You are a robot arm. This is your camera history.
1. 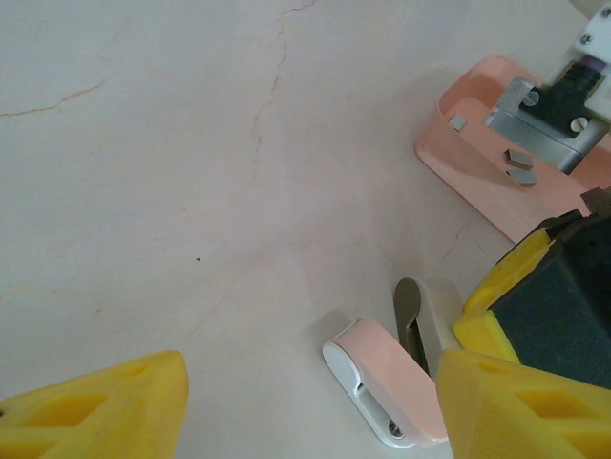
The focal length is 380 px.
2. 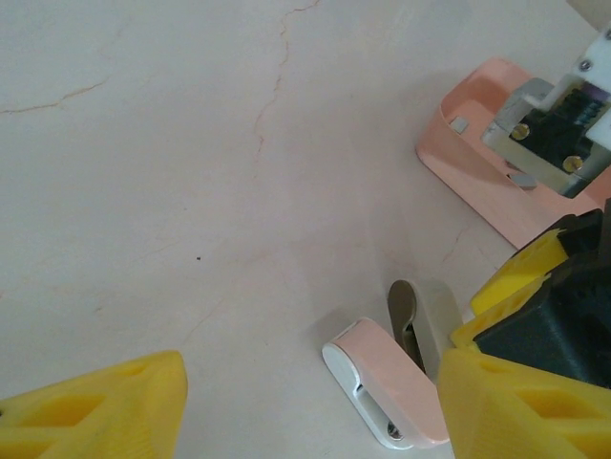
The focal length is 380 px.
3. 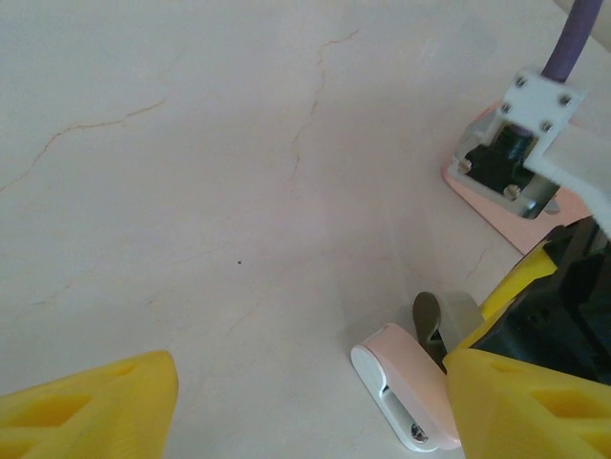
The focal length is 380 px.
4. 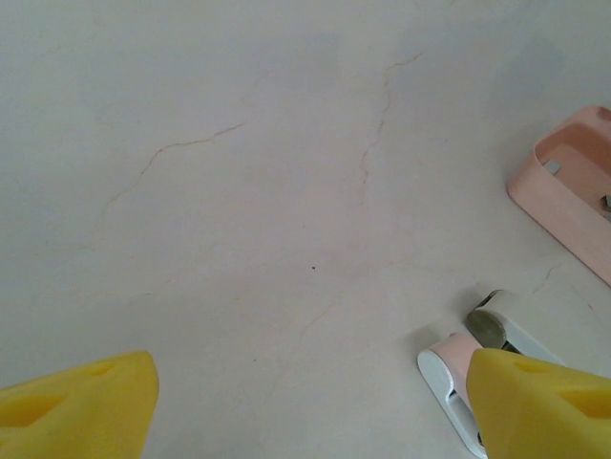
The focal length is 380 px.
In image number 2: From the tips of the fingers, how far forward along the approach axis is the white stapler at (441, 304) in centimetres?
around 9.8 cm
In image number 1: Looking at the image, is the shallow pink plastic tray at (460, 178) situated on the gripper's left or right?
right
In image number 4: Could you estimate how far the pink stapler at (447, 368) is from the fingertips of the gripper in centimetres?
around 13.5 cm
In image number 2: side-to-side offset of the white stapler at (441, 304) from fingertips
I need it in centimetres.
7.2 cm right
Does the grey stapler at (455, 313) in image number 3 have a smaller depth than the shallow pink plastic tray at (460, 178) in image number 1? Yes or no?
yes
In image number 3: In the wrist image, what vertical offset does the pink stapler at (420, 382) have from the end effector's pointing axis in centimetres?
7.4 cm down
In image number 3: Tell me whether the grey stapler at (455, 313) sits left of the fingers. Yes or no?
no
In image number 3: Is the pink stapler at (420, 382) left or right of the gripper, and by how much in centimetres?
5.4 cm right
